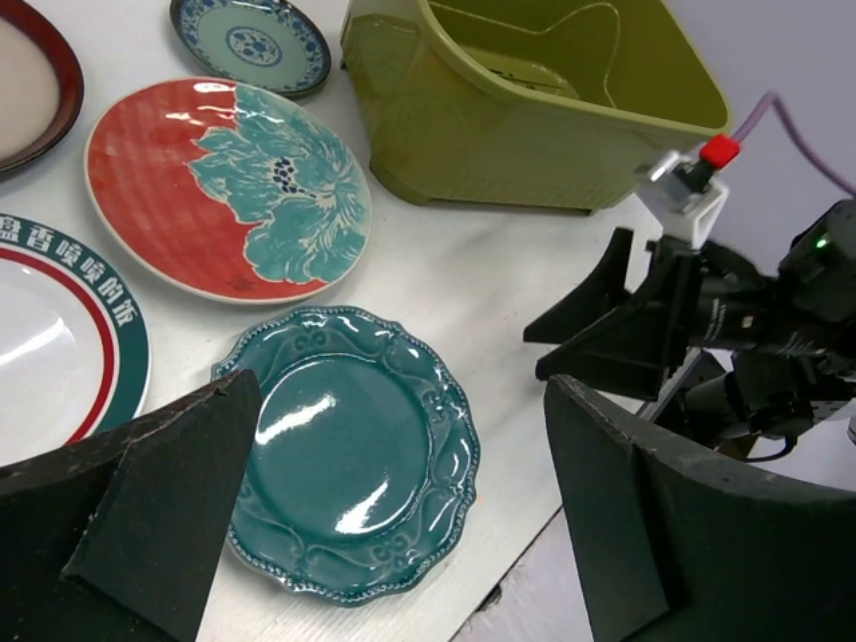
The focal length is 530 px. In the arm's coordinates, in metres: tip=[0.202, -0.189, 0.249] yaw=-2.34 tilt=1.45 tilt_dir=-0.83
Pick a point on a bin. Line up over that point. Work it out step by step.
Bin: pixel (498, 100)
Where the gripper would land: (249, 519)
Offset right in the picture ≈ 0.104 m
Offset up in the picture ≈ 0.285 m
Picture right, in the arm's axes = (cos(yaw), sin(yaw)) = (cos(-2.34), sin(-2.34)) = (-0.696, -0.718)
Picture up, in the arm's axes = (-sin(yaw), cos(yaw)) = (0.718, -0.696)
Move = offset right × picture right + offset up × picture up = 0.104 × (-0.696, -0.718) + 0.285 × (0.718, -0.696) = (0.132, -0.273) m
Goal = tip + move = (0.202, -0.189) + (0.132, -0.273) = (0.334, -0.462) m
Length of the move = √(0.132² + (-0.273)²) = 0.303 m
Lined up before moving (within 0.02 m)? 0.303 ≥ 0.02, so no
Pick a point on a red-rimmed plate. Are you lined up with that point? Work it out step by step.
Red-rimmed plate: pixel (40, 67)
Where the gripper would land: (249, 519)
Offset right in the picture ≈ -0.211 m
Offset up in the picture ≈ 0.306 m
Picture right, in the arm's axes = (cos(yaw), sin(yaw)) = (cos(-2.34), sin(-2.34)) = (-0.696, -0.718)
Picture up, in the arm's axes = (-sin(yaw), cos(yaw)) = (0.718, -0.696)
Move = offset right × picture right + offset up × picture up = -0.211 × (-0.696, -0.718) + 0.306 × (0.718, -0.696) = (0.367, -0.061) m
Goal = tip + move = (0.202, -0.189) + (0.367, -0.061) = (0.569, -0.250) m
Length of the move = √(0.367² + (-0.061)²) = 0.372 m
Lined up (within 0.02 m)? 0.372 ≥ 0.02, so no
